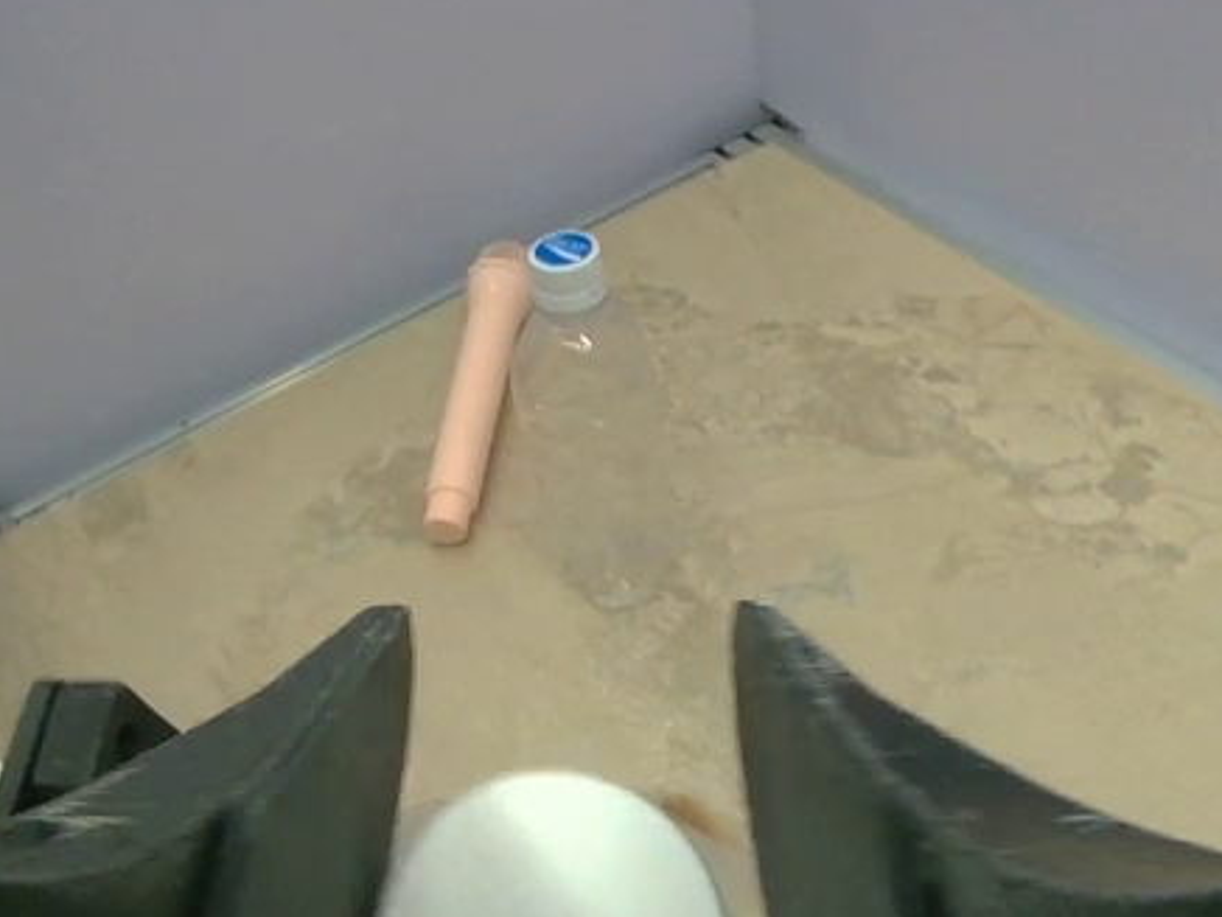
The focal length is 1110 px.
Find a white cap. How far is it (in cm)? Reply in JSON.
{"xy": [567, 256], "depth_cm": 44.8}
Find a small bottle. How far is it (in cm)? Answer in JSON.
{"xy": [587, 394], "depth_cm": 49.1}
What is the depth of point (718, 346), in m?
0.71
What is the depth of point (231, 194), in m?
0.71
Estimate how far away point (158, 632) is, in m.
0.62
